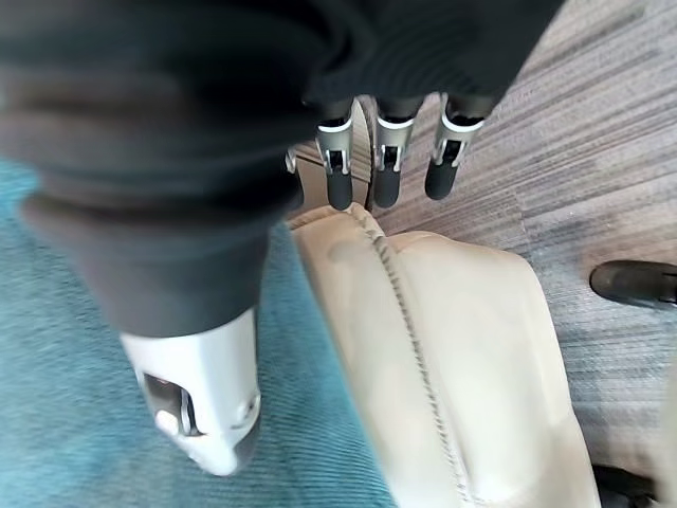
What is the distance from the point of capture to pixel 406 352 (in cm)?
22.9

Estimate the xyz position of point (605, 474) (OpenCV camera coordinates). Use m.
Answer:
(0.432, 0.314, 0.504)

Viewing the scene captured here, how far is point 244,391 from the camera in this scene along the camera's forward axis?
80 millimetres

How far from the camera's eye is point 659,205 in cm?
47.5

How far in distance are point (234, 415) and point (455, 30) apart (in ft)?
0.298

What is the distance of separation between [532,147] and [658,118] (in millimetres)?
162

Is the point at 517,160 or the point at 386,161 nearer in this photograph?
the point at 386,161

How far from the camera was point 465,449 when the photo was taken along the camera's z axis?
0.241 meters

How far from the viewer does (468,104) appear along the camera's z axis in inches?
4.44

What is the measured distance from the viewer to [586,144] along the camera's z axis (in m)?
0.529

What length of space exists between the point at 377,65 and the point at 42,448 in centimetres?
15.2

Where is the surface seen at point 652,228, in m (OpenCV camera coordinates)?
(0.478, -0.061, 0.481)

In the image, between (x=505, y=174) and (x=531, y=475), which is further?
(x=505, y=174)

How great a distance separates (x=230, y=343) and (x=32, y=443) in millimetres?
98

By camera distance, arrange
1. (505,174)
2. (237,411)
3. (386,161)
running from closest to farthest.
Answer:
(237,411) → (386,161) → (505,174)

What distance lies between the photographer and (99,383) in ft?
0.404

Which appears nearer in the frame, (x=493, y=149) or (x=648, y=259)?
(x=648, y=259)

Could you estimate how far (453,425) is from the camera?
9.29 inches

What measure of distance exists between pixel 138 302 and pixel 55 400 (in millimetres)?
93

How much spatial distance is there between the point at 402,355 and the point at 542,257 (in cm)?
47.3

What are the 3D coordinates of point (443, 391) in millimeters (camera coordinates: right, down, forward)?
(86, 87, 239)

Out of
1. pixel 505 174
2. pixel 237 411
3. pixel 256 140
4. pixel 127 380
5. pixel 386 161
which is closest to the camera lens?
pixel 256 140

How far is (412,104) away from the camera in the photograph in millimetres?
131
